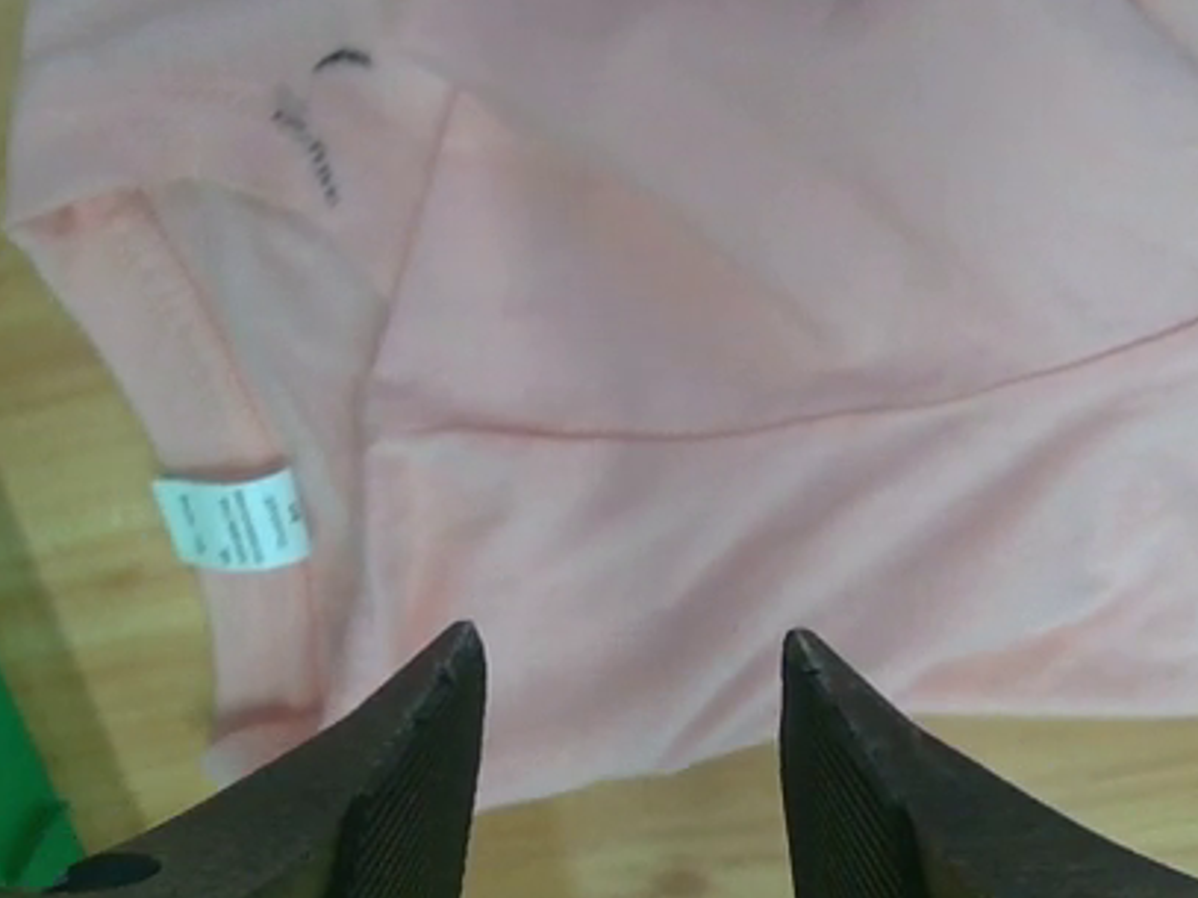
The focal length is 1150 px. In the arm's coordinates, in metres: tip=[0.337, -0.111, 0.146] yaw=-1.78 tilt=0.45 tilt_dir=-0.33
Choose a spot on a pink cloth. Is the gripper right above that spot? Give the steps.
Pink cloth: at (961, 228)
Going straight down, the gripper lands at: (602, 353)
Error right in the picture ≈ 0.082 m
Error up in the picture ≈ 0.030 m
Picture right, in the arm's axes = (cos(yaw), sin(yaw)) = (cos(-1.78), sin(-1.78)) = (-0.208, -0.978)
Picture up, in the arm's axes = (-sin(yaw), cos(yaw)) = (0.978, -0.208)
Move = error right · picture right + error up · picture up = 0.082 · (-0.208, -0.978) + 0.030 · (0.978, -0.208) = (0.012, -0.086) m
Target = tip + move = (0.337, -0.111) + (0.012, -0.086) = (0.349, -0.197) m
Length of the move = √(0.012² + (-0.086)²) = 0.087 m
Lined up (within 0.02 m)? 0.087 ≥ 0.02, so no
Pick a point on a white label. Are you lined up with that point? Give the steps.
White label: at (242, 528)
Going straight down, the gripper lands at: (602, 353)
Error right in the picture ≈ -0.089 m
Error up in the picture ≈ -0.043 m
Picture right, in the arm's axes = (cos(yaw), sin(yaw)) = (cos(-1.78), sin(-1.78)) = (-0.208, -0.978)
Picture up, in the arm's axes = (-sin(yaw), cos(yaw)) = (0.978, -0.208)
Move = error right · picture right + error up · picture up = -0.089 · (-0.208, -0.978) + (-0.043) · (0.978, -0.208) = (-0.024, 0.096) m
Target = tip + move = (0.337, -0.111) + (-0.024, 0.096) = (0.313, -0.015) m
Length of the move = √((-0.024)² + 0.096²) = 0.099 m
Lined up (within 0.02 m)? 0.099 ≥ 0.02, so no
